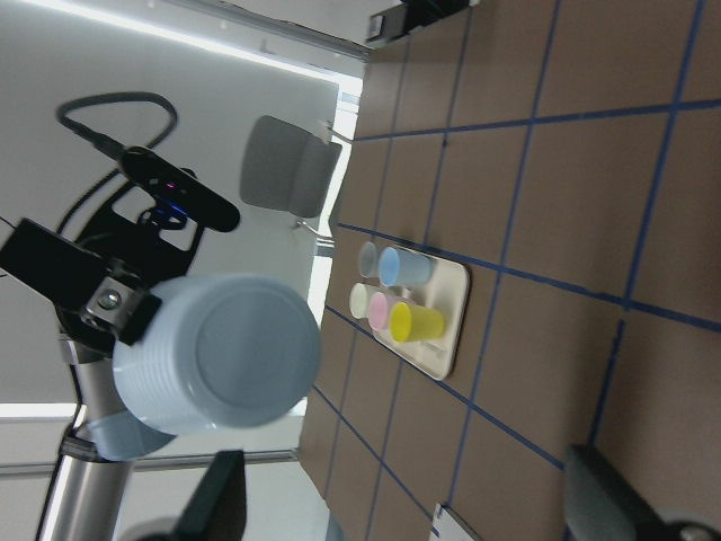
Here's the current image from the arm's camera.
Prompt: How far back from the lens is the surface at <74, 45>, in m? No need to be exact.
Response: Approximately 1.88 m.

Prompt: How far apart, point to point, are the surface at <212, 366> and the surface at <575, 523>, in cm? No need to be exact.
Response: I get 17 cm.

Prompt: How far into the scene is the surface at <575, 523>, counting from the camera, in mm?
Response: 139 mm or so.

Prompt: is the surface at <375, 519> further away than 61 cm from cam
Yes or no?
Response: yes

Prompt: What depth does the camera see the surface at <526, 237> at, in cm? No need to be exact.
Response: The camera is 81 cm from the surface at <526, 237>.

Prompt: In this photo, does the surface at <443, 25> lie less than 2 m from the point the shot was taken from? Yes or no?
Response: yes

